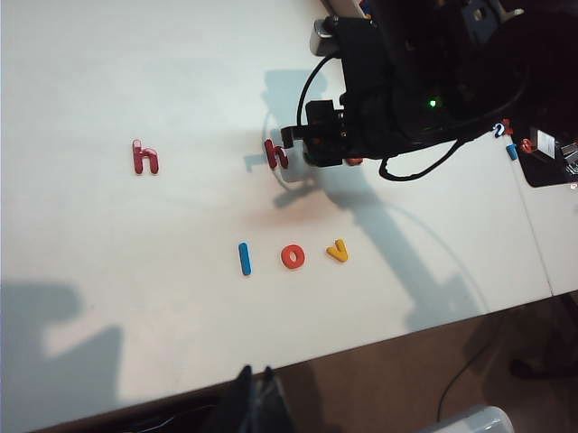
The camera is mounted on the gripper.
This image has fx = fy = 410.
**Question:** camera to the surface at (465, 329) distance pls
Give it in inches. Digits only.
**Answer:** 58.9

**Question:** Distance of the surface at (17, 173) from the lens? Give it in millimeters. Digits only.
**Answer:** 342

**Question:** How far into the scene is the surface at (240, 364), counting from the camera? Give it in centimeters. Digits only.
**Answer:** 37.2

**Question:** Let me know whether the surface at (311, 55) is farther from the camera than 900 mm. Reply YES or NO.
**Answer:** NO.

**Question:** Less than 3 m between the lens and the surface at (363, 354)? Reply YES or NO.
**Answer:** YES.

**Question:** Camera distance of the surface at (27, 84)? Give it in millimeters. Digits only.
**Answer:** 364

